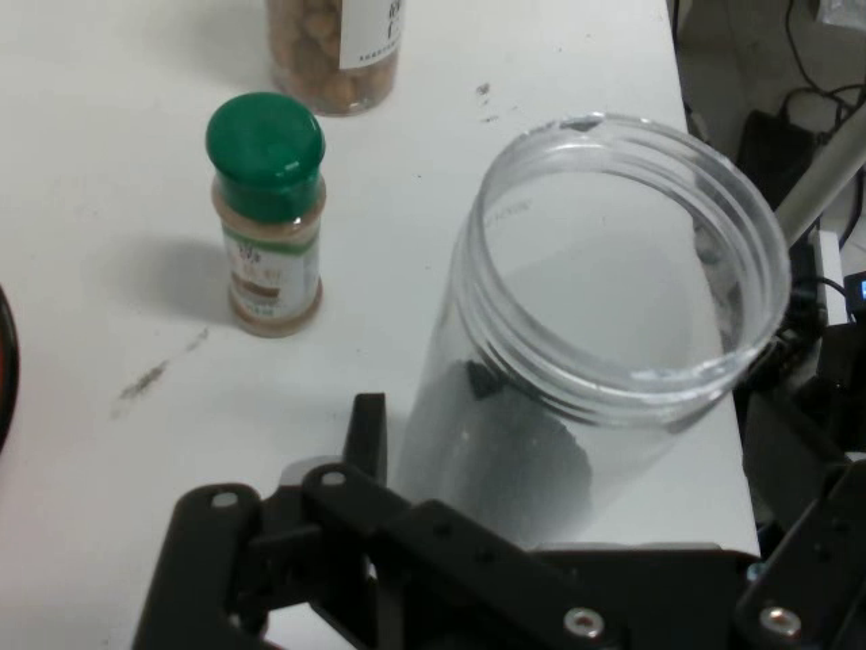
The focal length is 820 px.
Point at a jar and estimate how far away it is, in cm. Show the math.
Location: (332, 46)
Endpoints: (272, 57), (397, 57)
Apparent span = 397 − 272 = 125 px
Actual span ≈ 5.8 cm
Distance = focal length × actual span / apparent span = 820 × 5.8 / 125 = 38.0 cm
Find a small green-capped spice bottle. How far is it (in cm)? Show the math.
Location: (265, 142)
Endpoints: (220, 220), (323, 208)
Apparent span = √((323 − 220)² + (220 − 208)²) = 104 px
Actual span ≈ 3.4 cm
Distance = focal length × actual span / apparent span = 820 × 3.4 / 104 = 26.8 cm
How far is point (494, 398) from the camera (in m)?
0.164
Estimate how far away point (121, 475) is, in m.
0.297
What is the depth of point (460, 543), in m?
0.110
